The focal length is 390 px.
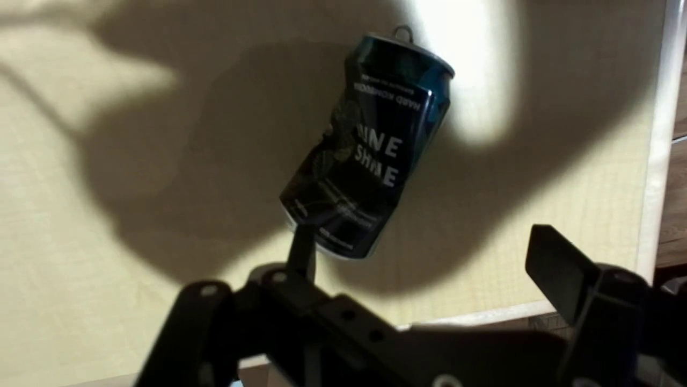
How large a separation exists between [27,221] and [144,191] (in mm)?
82

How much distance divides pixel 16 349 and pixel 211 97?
25.5 centimetres

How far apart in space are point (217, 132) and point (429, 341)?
0.685 ft

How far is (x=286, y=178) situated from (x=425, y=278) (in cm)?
13.4

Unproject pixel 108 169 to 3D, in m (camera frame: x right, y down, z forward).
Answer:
(-0.156, -0.017, 0.258)

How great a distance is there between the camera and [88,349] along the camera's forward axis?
0.310 m

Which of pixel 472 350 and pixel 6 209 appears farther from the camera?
pixel 6 209

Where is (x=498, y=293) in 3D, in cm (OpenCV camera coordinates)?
(12.3, 8.0, 31.9)

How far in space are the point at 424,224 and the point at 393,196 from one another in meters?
0.097

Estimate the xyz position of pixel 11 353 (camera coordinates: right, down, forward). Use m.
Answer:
(-0.260, 0.124, 0.307)

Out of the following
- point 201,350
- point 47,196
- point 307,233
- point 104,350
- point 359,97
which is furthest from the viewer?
point 104,350

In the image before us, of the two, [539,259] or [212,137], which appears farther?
[212,137]

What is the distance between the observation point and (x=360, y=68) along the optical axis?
195 millimetres

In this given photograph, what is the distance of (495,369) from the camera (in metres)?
0.083

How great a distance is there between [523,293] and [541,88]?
0.536 ft

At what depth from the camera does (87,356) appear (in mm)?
313

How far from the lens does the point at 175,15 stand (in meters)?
0.228

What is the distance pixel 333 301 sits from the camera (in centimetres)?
9.6

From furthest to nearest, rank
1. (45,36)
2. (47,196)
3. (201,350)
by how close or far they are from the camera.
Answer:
(47,196) > (45,36) > (201,350)

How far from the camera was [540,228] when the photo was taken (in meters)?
0.150

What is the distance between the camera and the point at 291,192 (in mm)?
220

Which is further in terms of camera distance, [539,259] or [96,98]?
[96,98]

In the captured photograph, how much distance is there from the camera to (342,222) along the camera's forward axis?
202 millimetres
